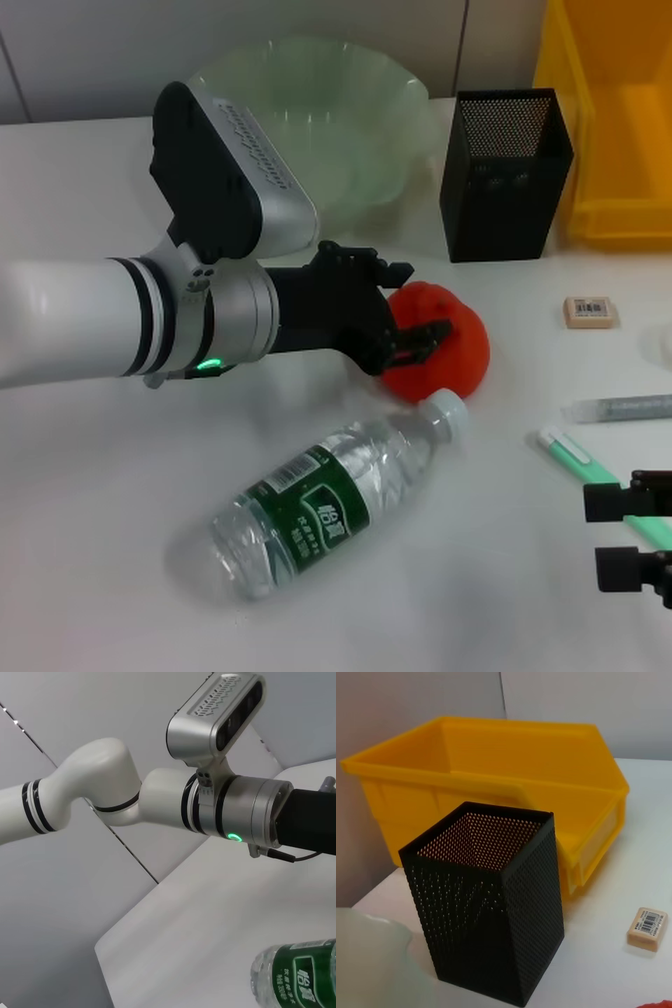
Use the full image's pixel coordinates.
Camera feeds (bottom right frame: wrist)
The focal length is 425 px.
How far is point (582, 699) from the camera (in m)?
0.659
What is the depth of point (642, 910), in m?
0.332
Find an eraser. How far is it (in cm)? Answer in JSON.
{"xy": [647, 928], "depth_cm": 31.5}
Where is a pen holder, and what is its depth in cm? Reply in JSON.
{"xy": [488, 902], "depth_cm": 24.0}
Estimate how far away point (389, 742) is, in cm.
40.9
